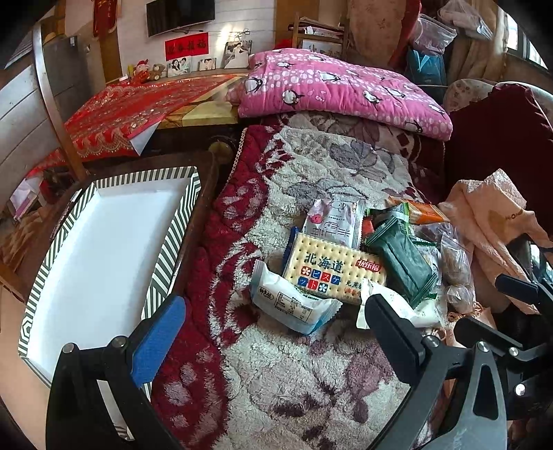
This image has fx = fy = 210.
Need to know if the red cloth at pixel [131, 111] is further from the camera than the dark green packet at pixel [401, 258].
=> Yep
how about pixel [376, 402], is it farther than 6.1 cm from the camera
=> Yep
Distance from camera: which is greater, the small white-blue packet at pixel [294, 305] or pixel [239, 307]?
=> Pixel [239, 307]
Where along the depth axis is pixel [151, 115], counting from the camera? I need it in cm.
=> ~52.1 cm
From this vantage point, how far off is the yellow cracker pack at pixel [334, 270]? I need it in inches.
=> ~8.1 in
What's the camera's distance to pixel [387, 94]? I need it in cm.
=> ~38.3 cm
